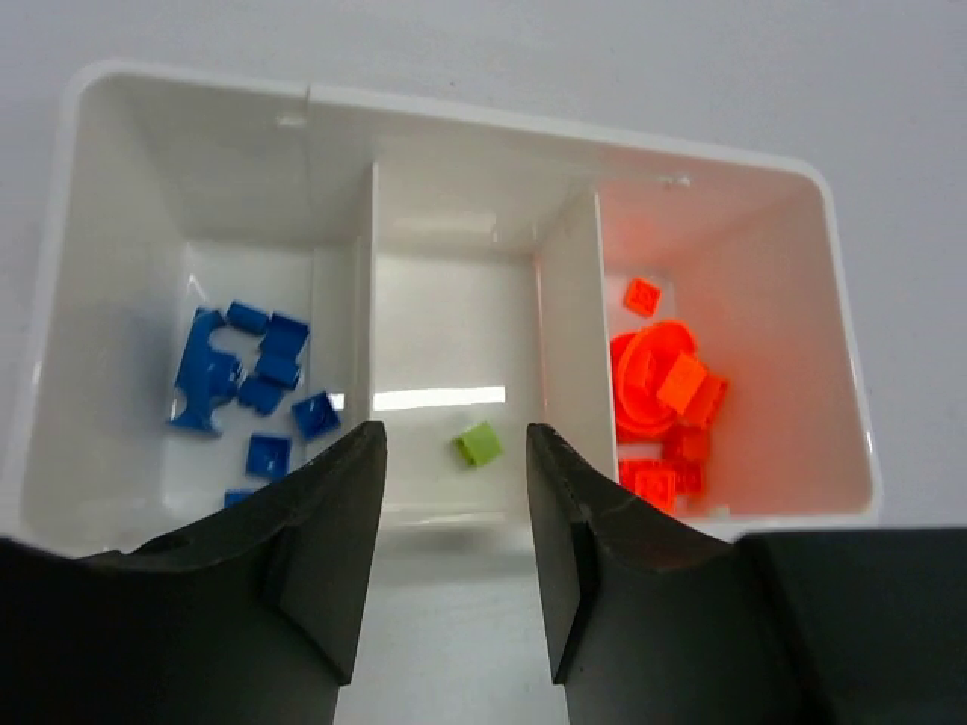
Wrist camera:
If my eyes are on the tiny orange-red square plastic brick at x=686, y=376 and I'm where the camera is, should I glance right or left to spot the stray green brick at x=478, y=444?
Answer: left
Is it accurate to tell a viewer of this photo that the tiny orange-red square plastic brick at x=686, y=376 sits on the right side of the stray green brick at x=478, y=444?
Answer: yes
